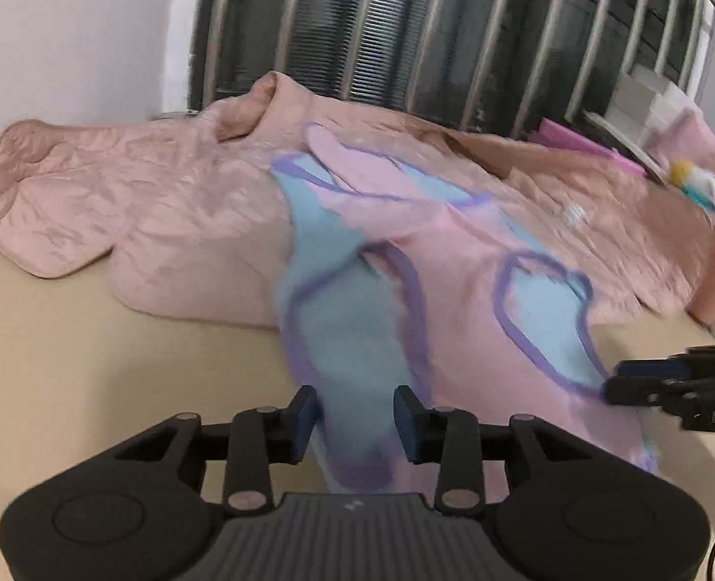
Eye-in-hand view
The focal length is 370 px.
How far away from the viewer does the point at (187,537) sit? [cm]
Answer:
4.4cm
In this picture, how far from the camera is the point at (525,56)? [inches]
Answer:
25.3in
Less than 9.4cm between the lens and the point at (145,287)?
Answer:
no
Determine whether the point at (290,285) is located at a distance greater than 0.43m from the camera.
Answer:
no
